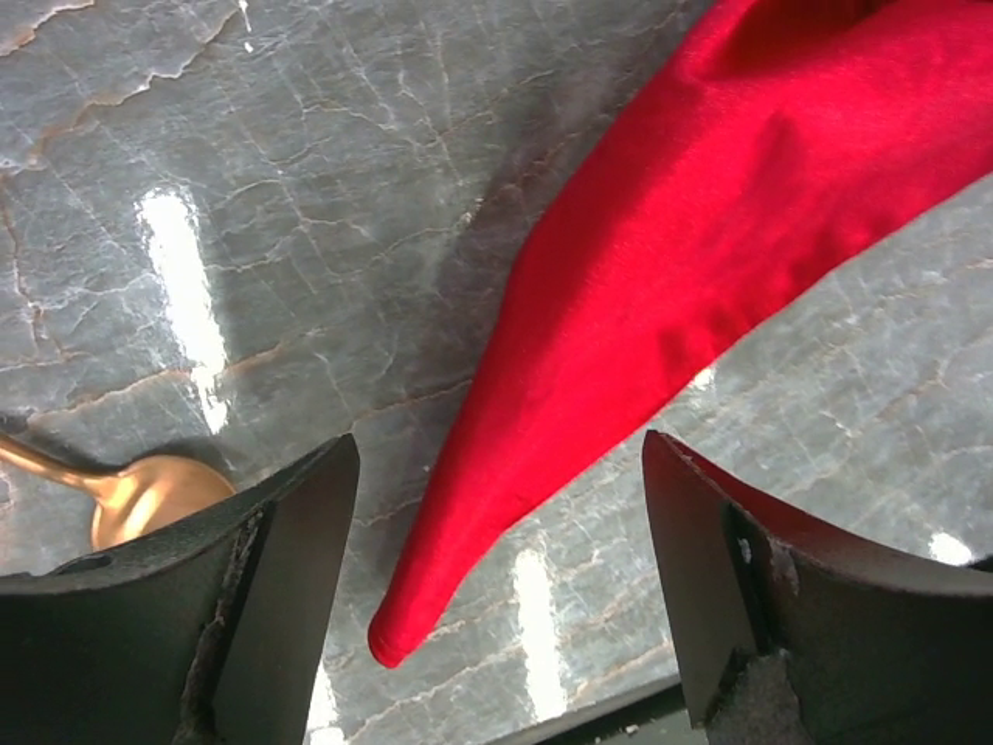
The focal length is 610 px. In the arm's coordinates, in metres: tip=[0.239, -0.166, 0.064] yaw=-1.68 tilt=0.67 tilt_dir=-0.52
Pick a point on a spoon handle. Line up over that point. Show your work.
Spoon handle: at (16, 453)
Going straight down, the gripper lands at: (469, 415)
Error right in the picture ≈ -0.121 m
Error up in the picture ≈ -0.006 m
Picture right, in the arm's axes = (cos(yaw), sin(yaw)) = (cos(-1.68), sin(-1.68)) = (-0.109, -0.994)
Picture up, in the arm's axes = (-sin(yaw), cos(yaw)) = (0.994, -0.109)
Move = error right × picture right + error up × picture up = -0.121 × (-0.109, -0.994) + (-0.006) × (0.994, -0.109) = (0.007, 0.121) m
Goal = tip + move = (0.239, -0.166) + (0.007, 0.121) = (0.246, -0.045) m
Distance to move = √(0.007² + 0.121²) = 0.121 m
Lined up to begin with (within 0.02 m)? 0.121 ≥ 0.02, so no
